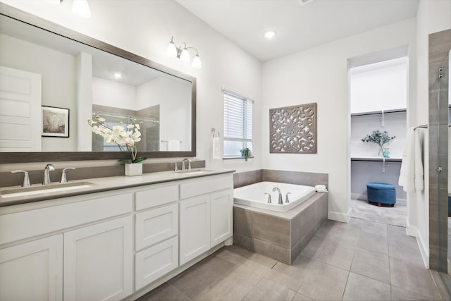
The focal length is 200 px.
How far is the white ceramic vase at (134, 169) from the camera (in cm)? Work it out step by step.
Opposite edges: (124, 169), (142, 169)
Physical size ≈ 16.9 cm
Apparent size = 142 - 124 = 18 px
Depth = focal length · physical size / apparent size = 200 · 16.9 / 18 = 187.8 cm
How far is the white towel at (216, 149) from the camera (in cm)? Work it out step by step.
Opposite edges: (215, 136), (217, 159)
Physical size ≈ 31.3 cm
Apparent size = √((217 - 215)² + (159 - 136)²) = 23 px
Depth = focal length · physical size / apparent size = 200 · 31.3 / 23 = 272.2 cm
